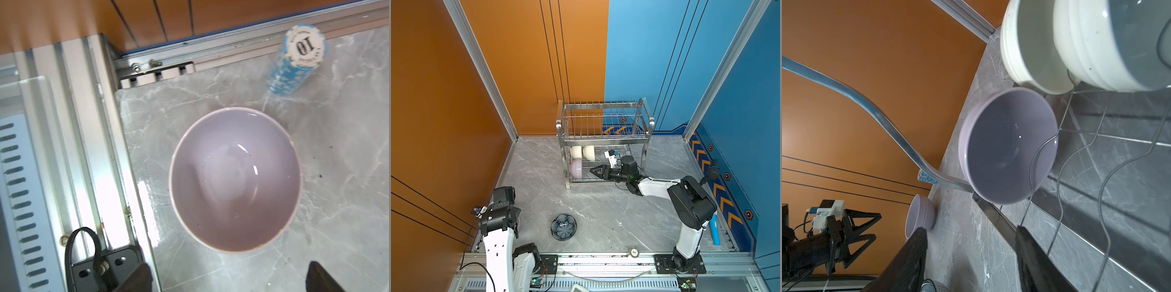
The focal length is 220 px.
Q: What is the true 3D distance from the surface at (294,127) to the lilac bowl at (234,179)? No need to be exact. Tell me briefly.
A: ~91 mm
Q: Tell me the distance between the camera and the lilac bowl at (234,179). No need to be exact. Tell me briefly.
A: It's roughly 237 mm from the lens.
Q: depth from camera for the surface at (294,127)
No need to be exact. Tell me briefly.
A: That's 238 mm.
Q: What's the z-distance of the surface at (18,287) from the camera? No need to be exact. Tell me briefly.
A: Looks like 244 mm.
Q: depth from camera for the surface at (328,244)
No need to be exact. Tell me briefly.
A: Depth: 223 mm.
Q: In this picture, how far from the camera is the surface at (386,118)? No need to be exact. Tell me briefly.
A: Maybe 230 mm.
